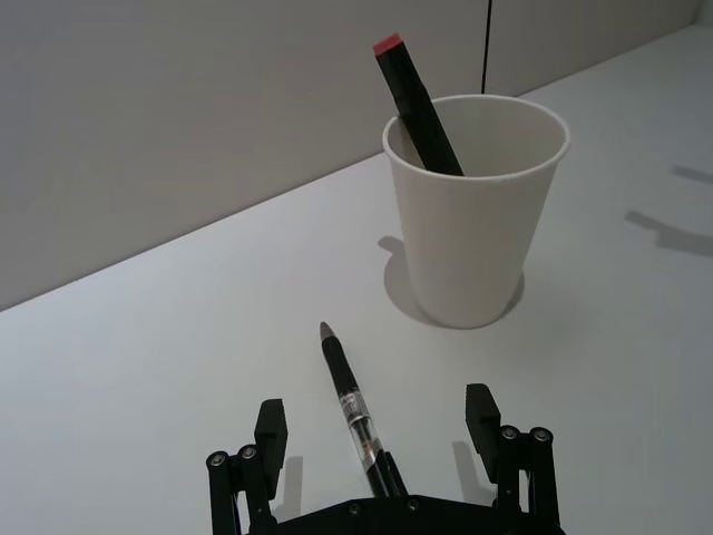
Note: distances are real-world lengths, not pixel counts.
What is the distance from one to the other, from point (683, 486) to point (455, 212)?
17.8cm

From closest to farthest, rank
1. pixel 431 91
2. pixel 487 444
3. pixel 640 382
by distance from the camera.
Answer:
pixel 487 444, pixel 640 382, pixel 431 91

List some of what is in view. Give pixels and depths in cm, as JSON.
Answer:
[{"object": "pen holder", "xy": [472, 217], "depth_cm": 20.8}, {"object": "black pen", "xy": [347, 397], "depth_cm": 24.9}, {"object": "red cap", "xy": [388, 45], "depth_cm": 21.2}]

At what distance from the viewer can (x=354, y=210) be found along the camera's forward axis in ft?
1.254

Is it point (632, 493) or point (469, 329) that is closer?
point (632, 493)

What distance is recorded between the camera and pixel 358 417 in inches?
9.41

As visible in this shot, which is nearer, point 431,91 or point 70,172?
point 70,172

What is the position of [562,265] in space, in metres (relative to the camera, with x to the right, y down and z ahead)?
(0.151, 0.004, 0.324)

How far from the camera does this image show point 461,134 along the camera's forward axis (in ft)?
0.846

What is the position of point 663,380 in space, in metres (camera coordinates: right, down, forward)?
(0.181, 0.071, 0.258)

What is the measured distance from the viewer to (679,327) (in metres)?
0.285

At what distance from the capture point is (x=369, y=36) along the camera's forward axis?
0.367 metres

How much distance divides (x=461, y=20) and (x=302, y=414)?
37.5cm

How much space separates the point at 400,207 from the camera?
0.238 metres

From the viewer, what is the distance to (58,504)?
0.218 metres

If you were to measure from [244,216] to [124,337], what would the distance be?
14.0 centimetres

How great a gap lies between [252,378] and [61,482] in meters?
0.108

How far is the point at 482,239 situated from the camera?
22.0 centimetres
